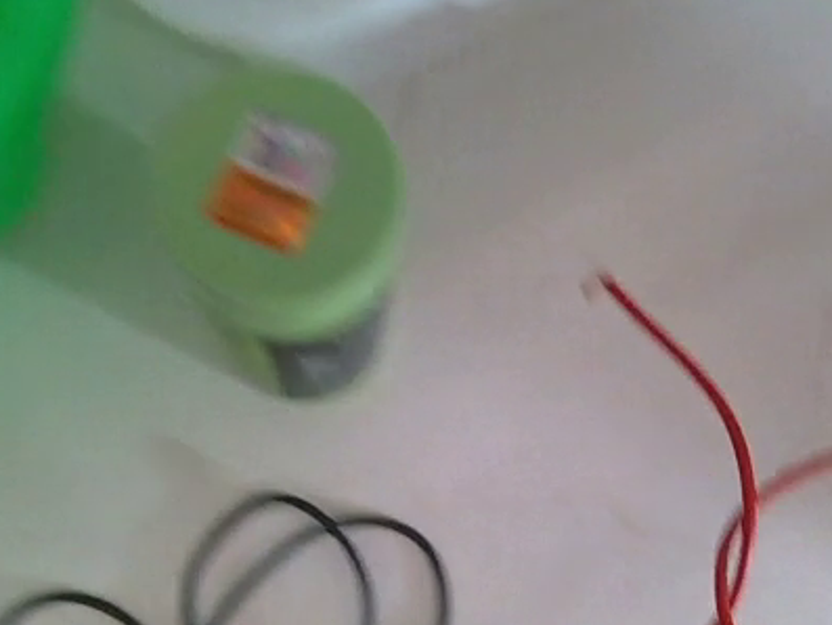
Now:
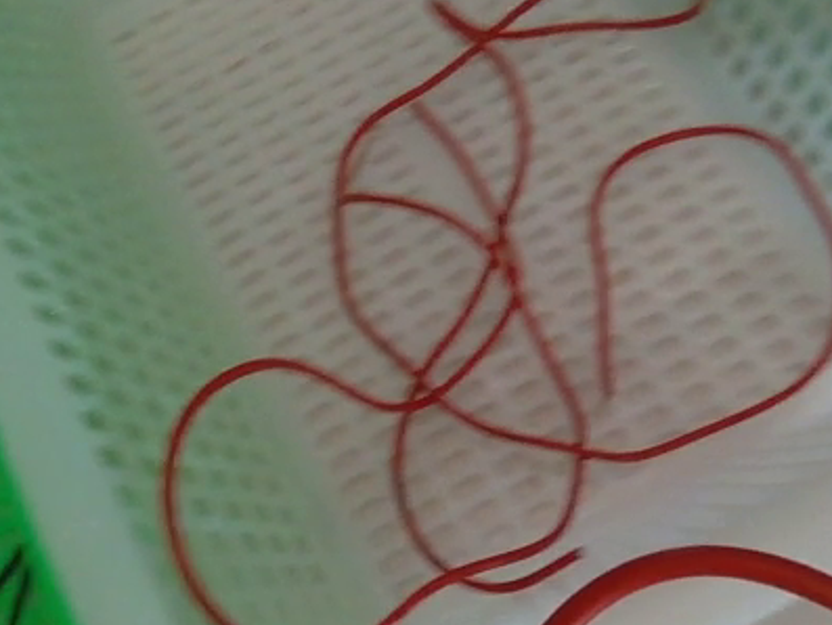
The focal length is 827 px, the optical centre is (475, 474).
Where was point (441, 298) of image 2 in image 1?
out of view
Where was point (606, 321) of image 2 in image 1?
out of view
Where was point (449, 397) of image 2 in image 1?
out of view
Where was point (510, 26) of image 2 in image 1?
out of view
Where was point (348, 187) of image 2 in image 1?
out of view
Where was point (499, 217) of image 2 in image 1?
out of view
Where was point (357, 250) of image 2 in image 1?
out of view
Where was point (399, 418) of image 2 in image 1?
out of view
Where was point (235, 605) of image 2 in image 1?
out of view
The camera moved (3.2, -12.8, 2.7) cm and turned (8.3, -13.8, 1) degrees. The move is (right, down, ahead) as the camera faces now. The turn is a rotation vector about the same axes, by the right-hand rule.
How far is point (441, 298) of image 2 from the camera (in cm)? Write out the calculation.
Match in image 1: out of view, so can't triangulate
Estimated depth ≈ 28.0 cm
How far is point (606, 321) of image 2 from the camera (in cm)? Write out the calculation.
Match in image 1: out of view, so can't triangulate
Estimated depth ≈ 27.0 cm
